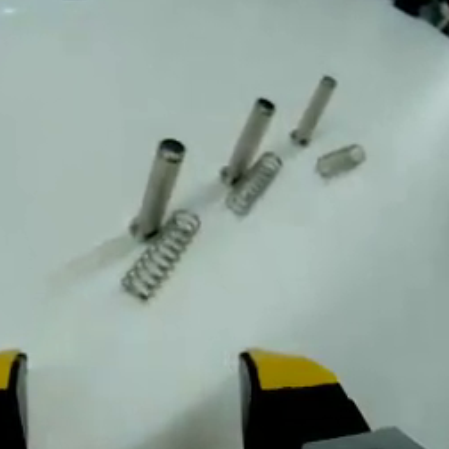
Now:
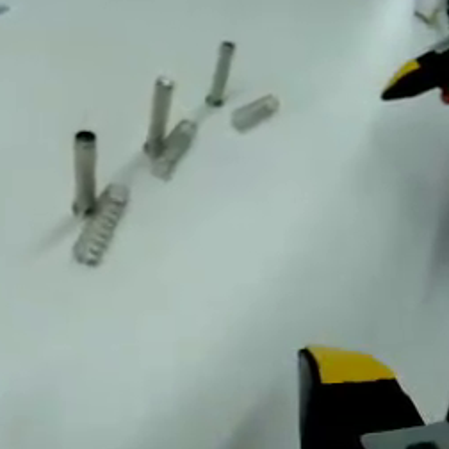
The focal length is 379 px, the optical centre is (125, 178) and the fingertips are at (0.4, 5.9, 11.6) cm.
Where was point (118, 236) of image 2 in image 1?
[178, 270]
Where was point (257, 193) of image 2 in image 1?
[334, 251]
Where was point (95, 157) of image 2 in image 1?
[176, 172]
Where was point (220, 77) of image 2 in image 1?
[312, 114]
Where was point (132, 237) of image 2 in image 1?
[194, 274]
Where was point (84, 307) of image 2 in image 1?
[129, 342]
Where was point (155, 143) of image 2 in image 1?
[236, 172]
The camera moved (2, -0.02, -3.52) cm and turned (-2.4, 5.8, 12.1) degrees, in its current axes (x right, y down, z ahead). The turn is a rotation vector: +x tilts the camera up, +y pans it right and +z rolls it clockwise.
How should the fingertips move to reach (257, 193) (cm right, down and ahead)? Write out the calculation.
Match in image 1: (334, 251)
Lens distortion: too large to triangulate
Depth by eye ≈ 24.9 cm
Right of the camera ≈ 9.0 cm
Down from the camera ≈ 1.0 cm
Offset = (right, down, depth) - fingertips = (9.0, 1.0, 24.9) - (0.4, 5.9, 11.6) = (8.6, -4.9, 13.3) cm
Between the fingers? no
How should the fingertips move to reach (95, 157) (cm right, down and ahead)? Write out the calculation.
Match in image 1: (176, 172)
Lens distortion: small
Without the rotation = (176, 172) rotated by (2.4, -5.8, -12.1) degrees = (134, 150)
Disparity in x = 134 - 95 = 39 px
Pixels from centre = 134 - 125 = 9 px
Depth = (focal length * move right - pixels from centre * move ahead) / disparity = (379 * 2 - 9 * (-3.52)) / 39 = (758 - (-31.68)) / 39 = 789.68 / 39 = 20.2 cm
Right of the camera = (x - centre x) * depth / focal length = (95 - 125) * 20.2 / 379 = -1.6 cm
Down from the camera = (y - centre y) * depth / focal length = (157 - 178) * 20.2 / 379 = -1.1 cm
Offset = (right, down, depth) - fingertips = (-1.6, -1.1, 20.2) - (0.4, 5.9, 11.6) = (-2.0, -7.0, 8.6) cm
Between the fingers? no
